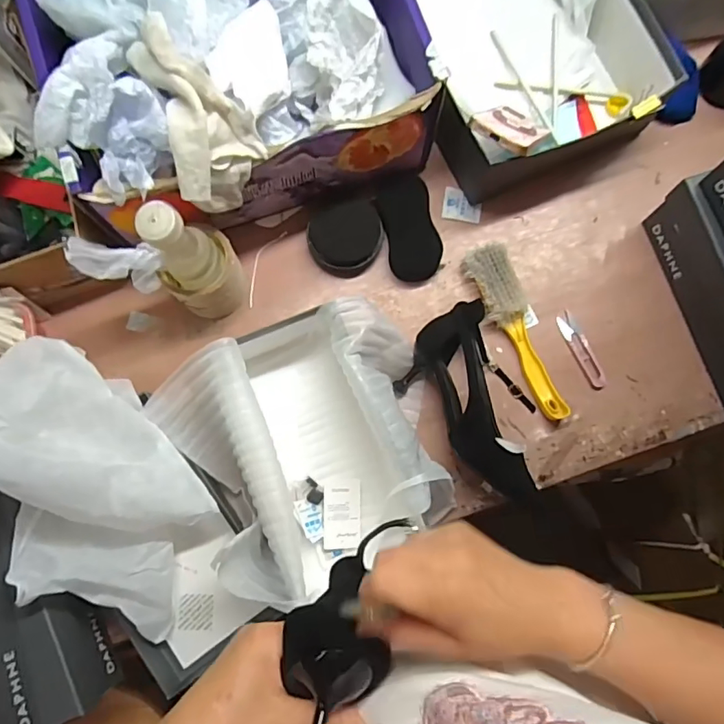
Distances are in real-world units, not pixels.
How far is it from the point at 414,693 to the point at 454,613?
7.1 centimetres

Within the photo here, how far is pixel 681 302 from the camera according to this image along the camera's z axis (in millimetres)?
642

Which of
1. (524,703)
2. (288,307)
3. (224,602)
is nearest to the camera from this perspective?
(524,703)

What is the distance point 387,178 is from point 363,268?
0.12 metres

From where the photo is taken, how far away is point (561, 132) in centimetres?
67.6

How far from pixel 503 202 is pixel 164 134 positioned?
0.41 metres

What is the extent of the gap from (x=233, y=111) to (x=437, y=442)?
422 mm

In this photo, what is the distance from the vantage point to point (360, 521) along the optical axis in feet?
1.93

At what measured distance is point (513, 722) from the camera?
235 millimetres

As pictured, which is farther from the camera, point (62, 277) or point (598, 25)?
point (598, 25)

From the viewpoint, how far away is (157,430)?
55.0 cm

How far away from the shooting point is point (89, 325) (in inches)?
25.85

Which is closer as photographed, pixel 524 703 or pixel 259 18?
pixel 524 703

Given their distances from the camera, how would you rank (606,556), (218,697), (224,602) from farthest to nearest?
1. (606,556)
2. (224,602)
3. (218,697)

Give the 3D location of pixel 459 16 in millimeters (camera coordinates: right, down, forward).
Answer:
(123, -433, 679)

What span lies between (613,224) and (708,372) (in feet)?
0.72

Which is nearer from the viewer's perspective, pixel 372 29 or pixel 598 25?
pixel 372 29

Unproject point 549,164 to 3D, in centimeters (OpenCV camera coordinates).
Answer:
(23.7, -24.5, 66.4)

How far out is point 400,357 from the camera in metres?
0.59

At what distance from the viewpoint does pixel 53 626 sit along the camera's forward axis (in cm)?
49.5

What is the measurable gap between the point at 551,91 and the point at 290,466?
0.58 m

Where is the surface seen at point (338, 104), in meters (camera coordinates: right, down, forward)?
(-0.024, -0.264, 0.549)

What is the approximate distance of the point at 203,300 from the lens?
600mm
